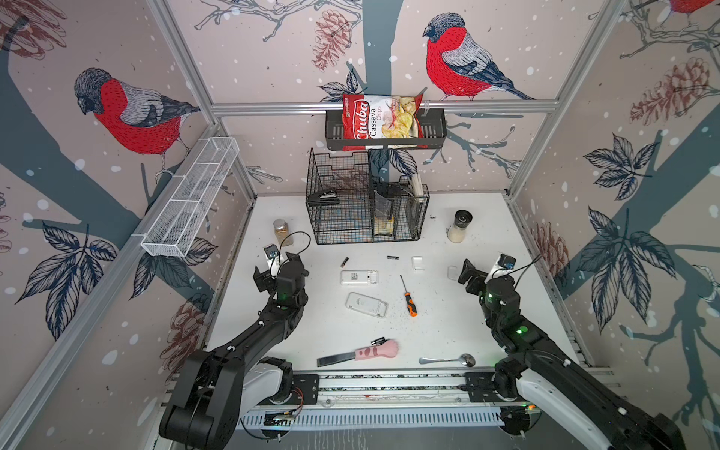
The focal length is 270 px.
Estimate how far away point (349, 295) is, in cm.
92.0
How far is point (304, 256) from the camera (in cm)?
102.8
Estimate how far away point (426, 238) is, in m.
1.080
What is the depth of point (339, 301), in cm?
91.3
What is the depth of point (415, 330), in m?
0.851
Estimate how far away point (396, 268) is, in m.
0.994
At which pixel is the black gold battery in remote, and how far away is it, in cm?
(380, 341), 82.2 cm
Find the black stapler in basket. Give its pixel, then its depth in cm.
(324, 198), 91.1 cm
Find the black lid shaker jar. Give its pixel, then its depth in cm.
(462, 218), 99.2 cm
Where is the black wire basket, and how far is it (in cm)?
(342, 203), 88.7 cm
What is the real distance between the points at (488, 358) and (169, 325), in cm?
92.6
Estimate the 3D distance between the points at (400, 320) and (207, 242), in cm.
71.4
